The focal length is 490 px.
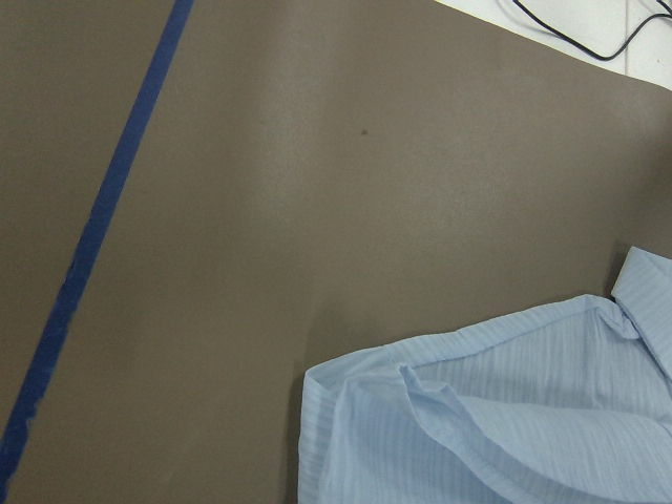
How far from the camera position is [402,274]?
27.5cm

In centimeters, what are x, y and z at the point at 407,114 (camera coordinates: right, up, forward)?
(4.5, 8.7, 30.5)

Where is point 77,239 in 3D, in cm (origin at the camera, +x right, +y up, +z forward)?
(-12.5, 0.7, 23.5)

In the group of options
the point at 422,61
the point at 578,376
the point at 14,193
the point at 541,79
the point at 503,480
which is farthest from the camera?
the point at 541,79

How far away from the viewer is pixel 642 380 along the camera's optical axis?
29.7 centimetres

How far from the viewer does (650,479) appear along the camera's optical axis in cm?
28.1

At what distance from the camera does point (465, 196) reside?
0.985 feet

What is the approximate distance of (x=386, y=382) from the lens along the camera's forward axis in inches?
10.02

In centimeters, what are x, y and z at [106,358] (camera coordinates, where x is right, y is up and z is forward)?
(-10.6, -4.8, 22.5)

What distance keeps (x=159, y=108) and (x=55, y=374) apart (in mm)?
143

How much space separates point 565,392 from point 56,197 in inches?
11.51

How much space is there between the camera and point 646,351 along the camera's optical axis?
304 millimetres

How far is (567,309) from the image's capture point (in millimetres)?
296

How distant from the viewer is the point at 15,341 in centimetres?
21.7

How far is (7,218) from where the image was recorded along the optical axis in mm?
230

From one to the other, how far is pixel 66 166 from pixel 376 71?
186 mm

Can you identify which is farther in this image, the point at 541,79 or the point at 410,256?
the point at 541,79

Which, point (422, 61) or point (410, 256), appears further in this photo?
point (422, 61)

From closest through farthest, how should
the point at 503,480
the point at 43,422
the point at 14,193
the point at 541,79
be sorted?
the point at 43,422, the point at 14,193, the point at 503,480, the point at 541,79

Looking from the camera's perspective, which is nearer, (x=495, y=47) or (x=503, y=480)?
(x=503, y=480)

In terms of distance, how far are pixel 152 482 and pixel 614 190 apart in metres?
0.329

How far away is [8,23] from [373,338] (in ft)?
0.834
